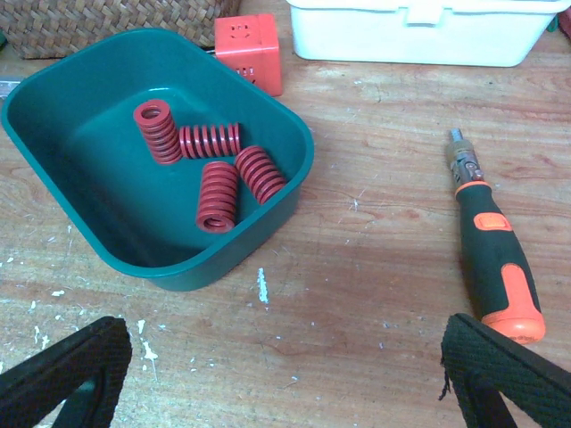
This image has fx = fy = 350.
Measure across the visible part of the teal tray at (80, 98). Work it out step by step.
Physical size ≈ 16.3 cm
Edges: (70, 219), (246, 81)
Apparent size = √((246 - 70)² + (219 - 81)²) = 224 px
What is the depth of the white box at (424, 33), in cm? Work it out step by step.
Physical size ≈ 24.7 cm
Edges: (293, 33), (542, 33)
Apparent size = 542 - 293 = 249 px
Depth = focal length · physical size / apparent size = 350 · 24.7 / 249 = 34.7 cm
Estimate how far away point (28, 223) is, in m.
0.294
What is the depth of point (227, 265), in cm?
24.1
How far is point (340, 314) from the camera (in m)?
0.245
